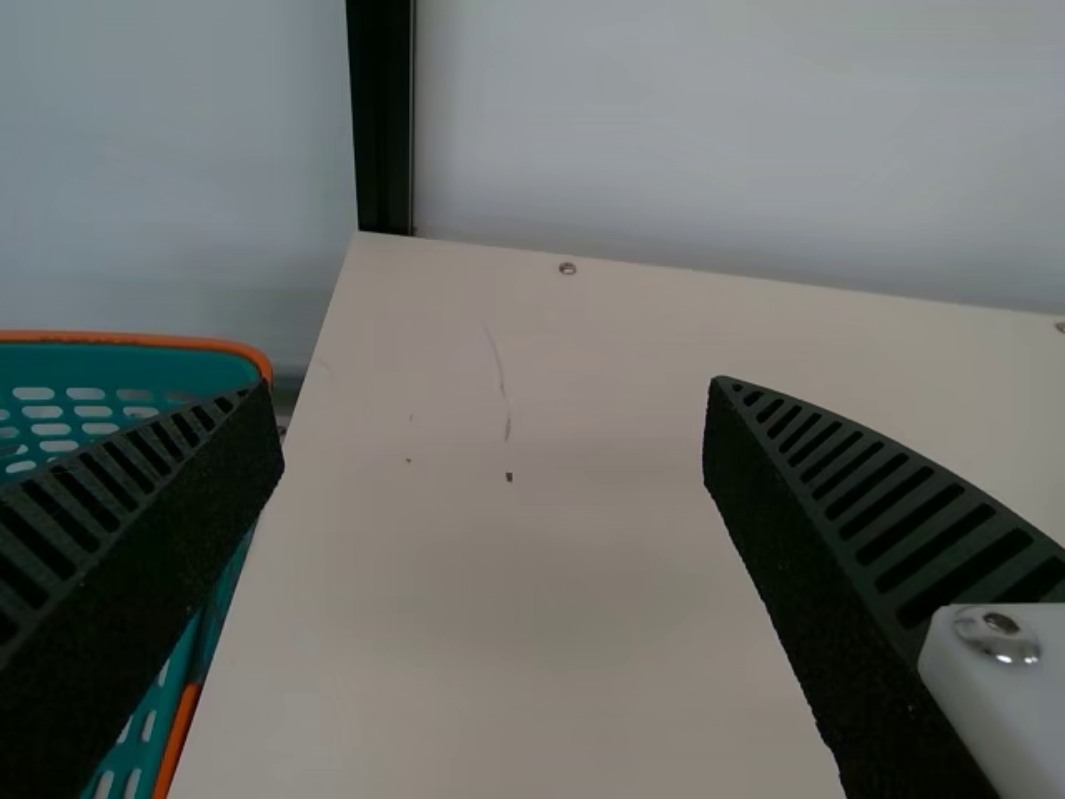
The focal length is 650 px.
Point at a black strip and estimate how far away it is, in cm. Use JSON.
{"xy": [378, 175], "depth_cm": 48.5}
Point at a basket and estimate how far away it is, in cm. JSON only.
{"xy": [72, 387], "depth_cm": 47.5}
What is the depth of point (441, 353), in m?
0.43
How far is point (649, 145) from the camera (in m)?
0.51
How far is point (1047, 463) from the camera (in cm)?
44.4
